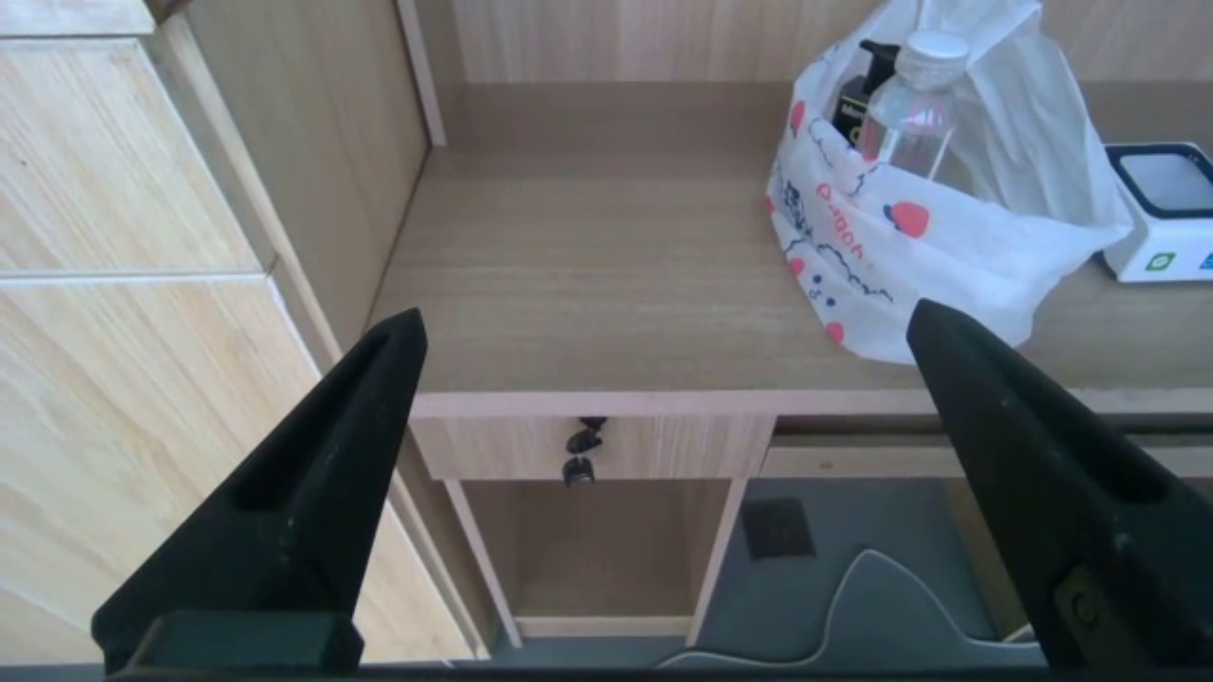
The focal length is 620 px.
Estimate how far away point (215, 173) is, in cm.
31.2
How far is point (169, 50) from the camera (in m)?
0.274
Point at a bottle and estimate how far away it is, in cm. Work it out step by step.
Pixel: (912, 107)
Edge pixels: (879, 87), (953, 110)
Span in pixels = √((953 − 879)² + (110 − 87)²) = 77 px
True span ≈ 4.7 cm
Depth = focal length × true span / span in pixels = 620 × 4.7 / 77 = 37.8 cm
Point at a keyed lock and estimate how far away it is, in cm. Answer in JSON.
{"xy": [588, 438], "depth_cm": 47.1}
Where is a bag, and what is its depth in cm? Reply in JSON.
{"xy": [895, 239], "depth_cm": 41.8}
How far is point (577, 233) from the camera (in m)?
0.545
